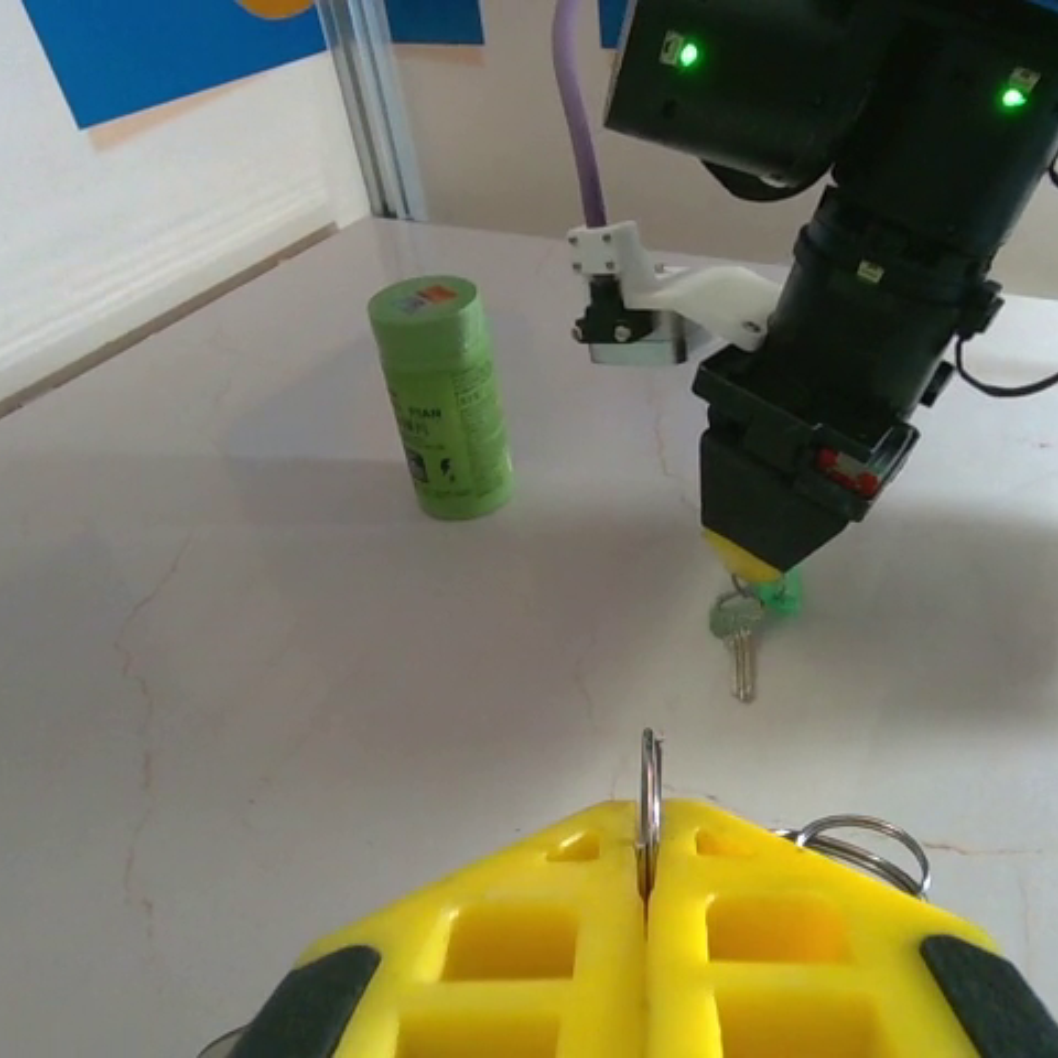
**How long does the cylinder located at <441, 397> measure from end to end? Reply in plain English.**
The true length of the cylinder located at <441, 397>, not its pixel size, is 0.114 m.

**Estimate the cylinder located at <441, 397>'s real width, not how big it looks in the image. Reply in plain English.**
Side to side, the width of the cylinder located at <441, 397> is about 0.049 m.

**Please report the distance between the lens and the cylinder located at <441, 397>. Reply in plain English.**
The cylinder located at <441, 397> has a depth from the camera of 0.383 m.

